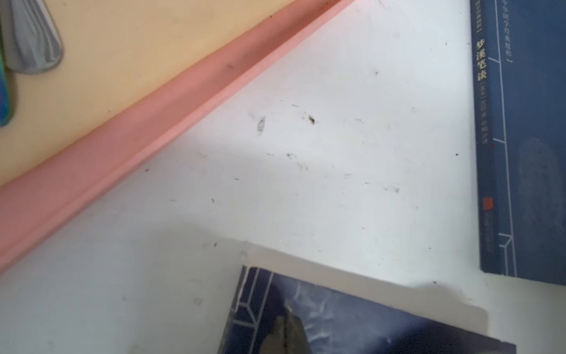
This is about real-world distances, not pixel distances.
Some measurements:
As the crow flies, pixel (211, 242) to pixel (27, 167) is 63 mm.
The additional distance from the camera to pixel (493, 183), beyond pixel (297, 263), is 33 mm.
The z-distance from the camera to pixel (136, 148) is 97 mm.
Pixel (226, 183) lies at roughly 106 mm from the camera.
By my estimate, pixel (27, 167) is 87 mm from the camera.
